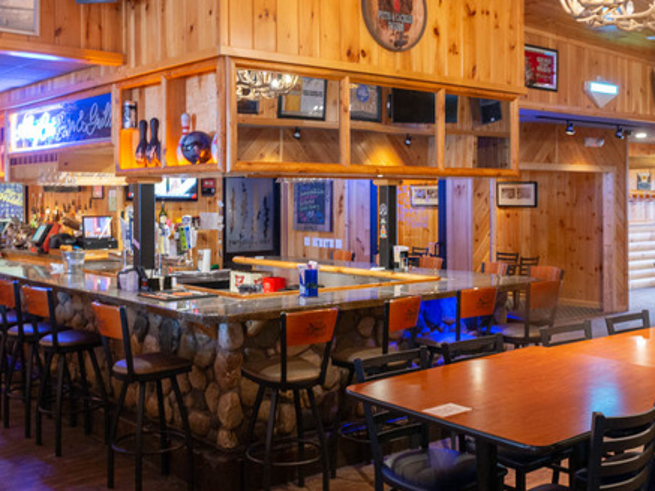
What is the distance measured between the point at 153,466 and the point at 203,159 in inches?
74.6

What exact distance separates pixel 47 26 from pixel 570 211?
863 cm

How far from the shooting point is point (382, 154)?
537cm

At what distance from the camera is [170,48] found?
16.4 feet

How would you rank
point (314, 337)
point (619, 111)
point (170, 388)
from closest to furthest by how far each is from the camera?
point (314, 337) → point (170, 388) → point (619, 111)

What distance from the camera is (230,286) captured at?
5186mm

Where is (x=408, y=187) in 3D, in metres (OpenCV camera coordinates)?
(1.18, -0.84, 11.09)

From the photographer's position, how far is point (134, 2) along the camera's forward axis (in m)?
5.38

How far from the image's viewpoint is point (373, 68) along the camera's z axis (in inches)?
203

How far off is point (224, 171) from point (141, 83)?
124cm

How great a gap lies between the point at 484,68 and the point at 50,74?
3488 mm

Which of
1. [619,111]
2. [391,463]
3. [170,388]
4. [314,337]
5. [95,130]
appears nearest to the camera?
[391,463]

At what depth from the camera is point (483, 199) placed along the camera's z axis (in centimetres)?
1022

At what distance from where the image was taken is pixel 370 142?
210 inches

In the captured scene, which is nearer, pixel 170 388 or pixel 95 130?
pixel 170 388

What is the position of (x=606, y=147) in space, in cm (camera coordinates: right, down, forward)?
(413, -146, 1128)

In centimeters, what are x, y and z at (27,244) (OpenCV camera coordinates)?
(-336, -1, 859)

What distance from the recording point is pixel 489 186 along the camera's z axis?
10202 millimetres

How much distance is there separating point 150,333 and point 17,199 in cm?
761

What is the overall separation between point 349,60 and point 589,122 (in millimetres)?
6269

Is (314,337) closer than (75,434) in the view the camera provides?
Yes

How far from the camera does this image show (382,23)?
518 centimetres

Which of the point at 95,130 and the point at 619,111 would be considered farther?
the point at 619,111
